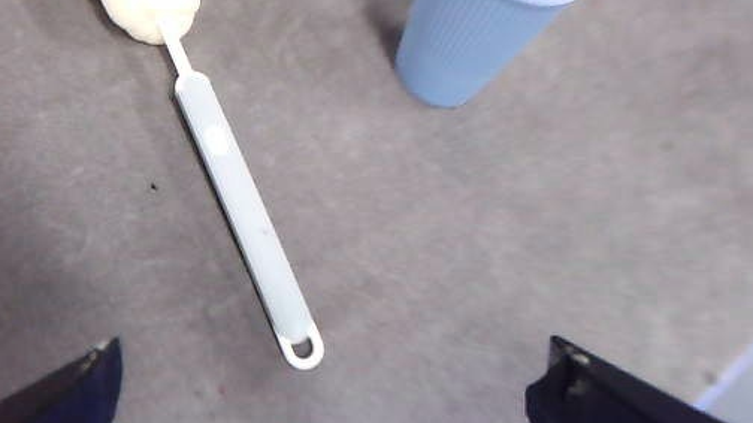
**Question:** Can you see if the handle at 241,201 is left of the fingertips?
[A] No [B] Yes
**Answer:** B

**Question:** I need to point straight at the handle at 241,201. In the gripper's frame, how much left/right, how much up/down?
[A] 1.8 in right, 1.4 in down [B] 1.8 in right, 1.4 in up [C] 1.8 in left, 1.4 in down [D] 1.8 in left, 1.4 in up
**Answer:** C

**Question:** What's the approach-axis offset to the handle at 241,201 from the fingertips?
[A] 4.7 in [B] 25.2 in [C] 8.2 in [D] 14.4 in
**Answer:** C

